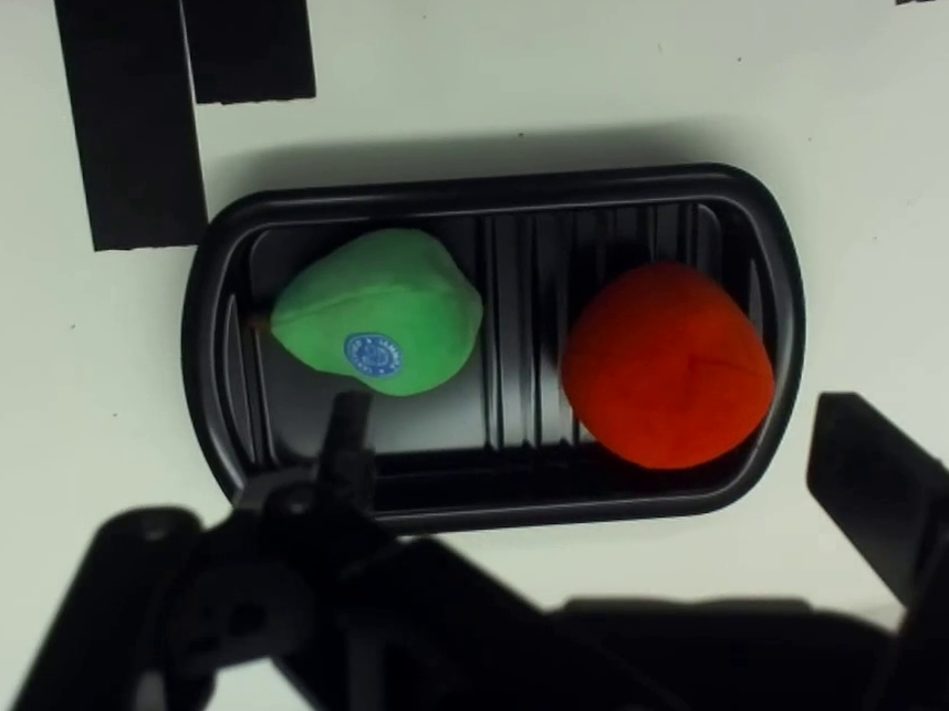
<question>Based on the image, is the red fruit near <667, 363> more than 0.1 m across? Write 1 for yes and 0 for no.</question>
<answer>0</answer>
<question>Going by the photo, to move the green fruit near <385, 313> to where the red fruit near <667, 363> is, would you go right or left?</question>
<answer>right</answer>
<question>Which way across the photo must the red fruit near <667, 363> be dragged so that it reaches the black tray near <496, 482>? Answer right or left.</question>
<answer>left</answer>
<question>Is the green fruit near <385, 313> down or up from the black tray near <496, 482> as it appears in the image?</question>
<answer>up</answer>
<question>To place the black tray near <496, 482> at the red fruit near <667, 363>, would a person move it down or up in the picture?</question>
<answer>up</answer>
